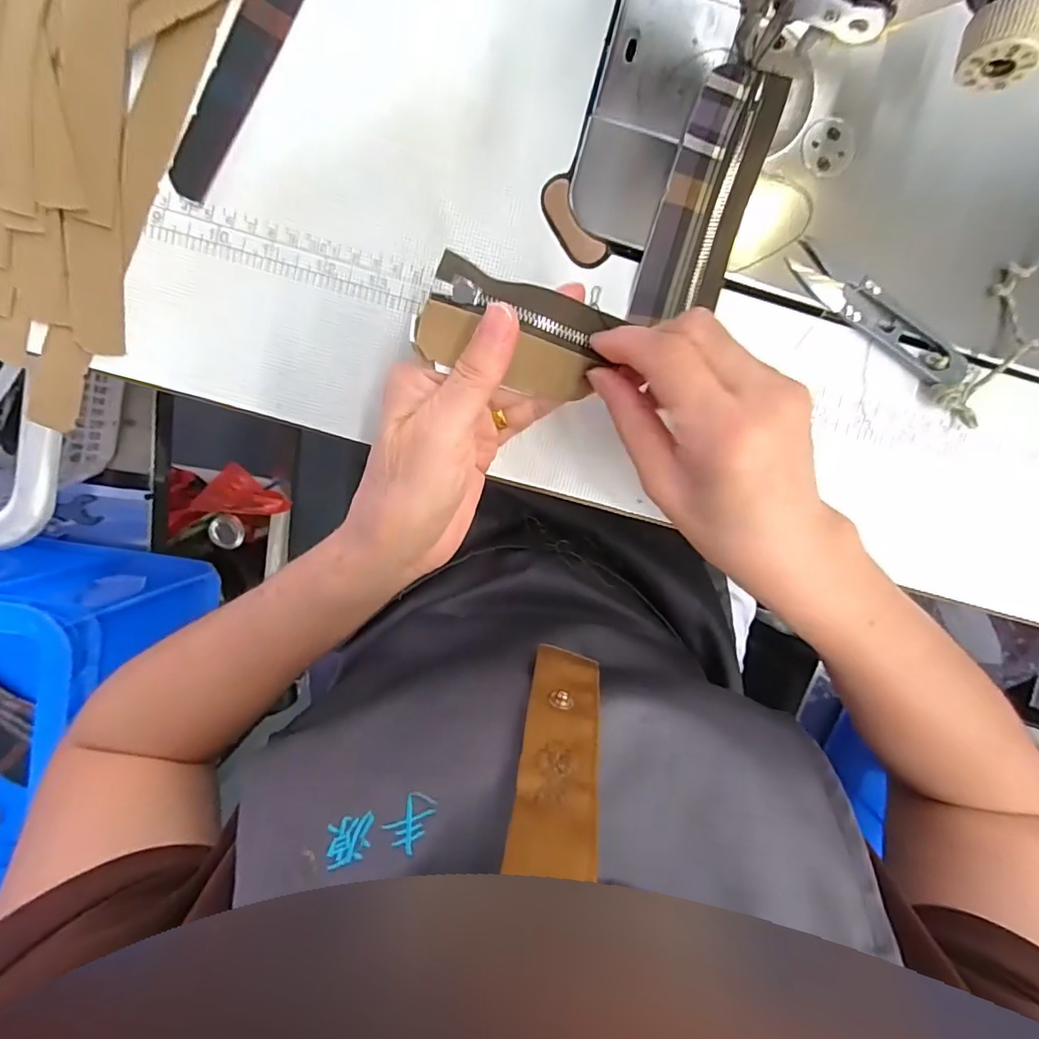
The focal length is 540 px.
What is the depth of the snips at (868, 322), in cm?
26.7
